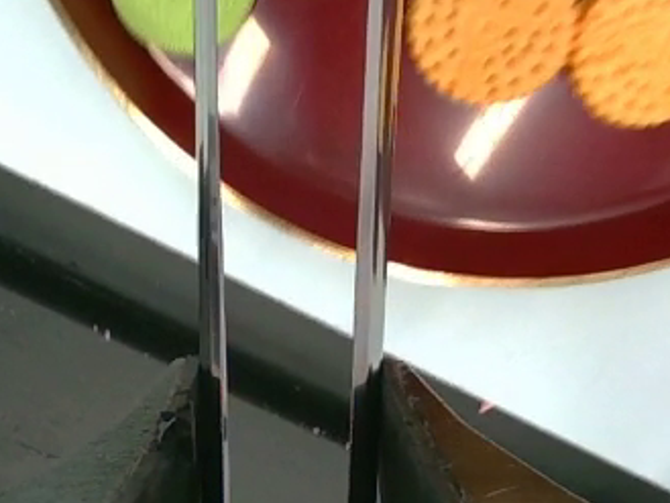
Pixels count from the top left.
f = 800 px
The distance between the lens and pixel (302, 471) is 31.2 cm.
Of pixel (666, 84) and pixel (133, 436), the lower depth value goes to pixel (133, 436).
Pixel (381, 74) sits 24.1 cm from the camera.
From where the picture was taken, pixel (62, 141) is about 26.6 cm away.
Of pixel (261, 106) and pixel (125, 451), the camera is farther from pixel (261, 106).
The distance separating pixel (133, 436) and pixel (666, 84) is roughly 20.0 cm.
